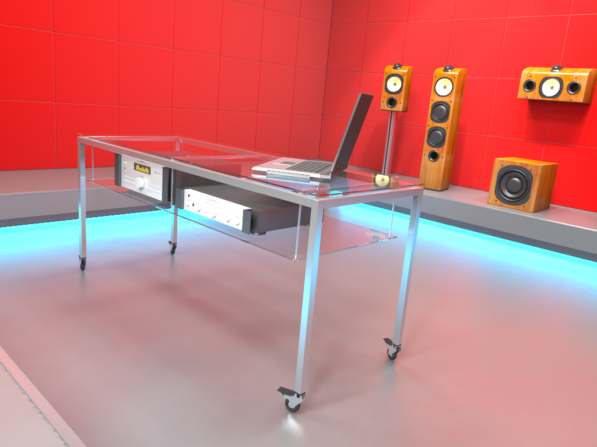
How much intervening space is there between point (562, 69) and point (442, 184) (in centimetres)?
126

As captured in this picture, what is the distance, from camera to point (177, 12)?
4.40 m

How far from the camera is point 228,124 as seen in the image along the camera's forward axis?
16.6 ft

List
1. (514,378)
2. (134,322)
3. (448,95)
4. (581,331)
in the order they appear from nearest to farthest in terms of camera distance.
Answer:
(514,378) → (134,322) → (581,331) → (448,95)

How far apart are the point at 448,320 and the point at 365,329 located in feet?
1.46

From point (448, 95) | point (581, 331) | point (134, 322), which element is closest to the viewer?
point (134, 322)

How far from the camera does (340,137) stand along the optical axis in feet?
19.1

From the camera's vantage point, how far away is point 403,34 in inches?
202

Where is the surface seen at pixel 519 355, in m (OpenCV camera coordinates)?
(0.90, 0.54, 2.11)

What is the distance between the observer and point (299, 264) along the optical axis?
3007mm

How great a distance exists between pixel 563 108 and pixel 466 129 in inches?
33.0

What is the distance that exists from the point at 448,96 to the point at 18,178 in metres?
3.32

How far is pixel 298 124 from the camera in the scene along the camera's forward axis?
5731 millimetres

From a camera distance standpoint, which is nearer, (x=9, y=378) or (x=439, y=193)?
(x=9, y=378)

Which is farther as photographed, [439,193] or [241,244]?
[439,193]

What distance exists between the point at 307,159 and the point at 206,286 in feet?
11.9

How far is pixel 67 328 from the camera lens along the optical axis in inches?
78.9

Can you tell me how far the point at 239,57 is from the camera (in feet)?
16.3

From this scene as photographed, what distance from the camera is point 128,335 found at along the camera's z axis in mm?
1992

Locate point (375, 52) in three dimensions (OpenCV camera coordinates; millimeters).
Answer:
(803, -1785, 5374)

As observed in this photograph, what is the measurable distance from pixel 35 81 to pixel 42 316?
7.63 feet

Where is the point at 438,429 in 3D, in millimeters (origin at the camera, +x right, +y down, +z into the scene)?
(428, 628, 1576)

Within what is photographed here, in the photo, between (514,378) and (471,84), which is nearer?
(514,378)
